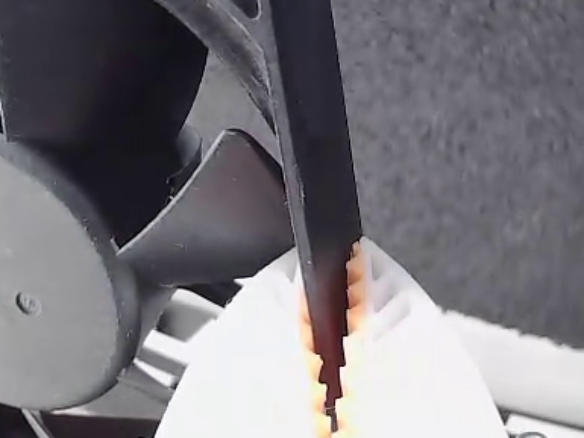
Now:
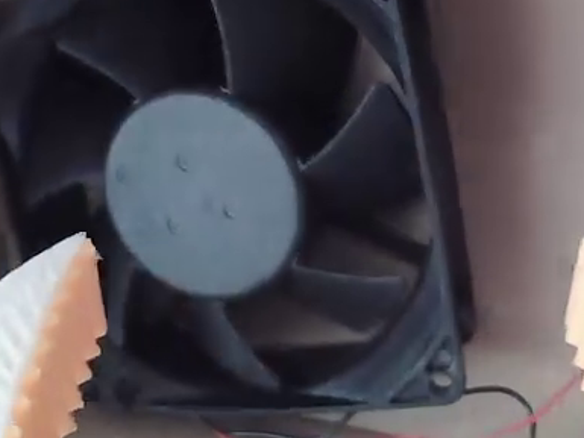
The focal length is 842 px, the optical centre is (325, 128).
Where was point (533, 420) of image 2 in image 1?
out of view
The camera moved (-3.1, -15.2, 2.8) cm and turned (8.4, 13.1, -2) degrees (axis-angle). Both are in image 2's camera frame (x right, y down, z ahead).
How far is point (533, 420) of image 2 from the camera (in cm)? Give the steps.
Match in image 1: out of view, so can't triangulate
Estimated depth ~ 18.0 cm
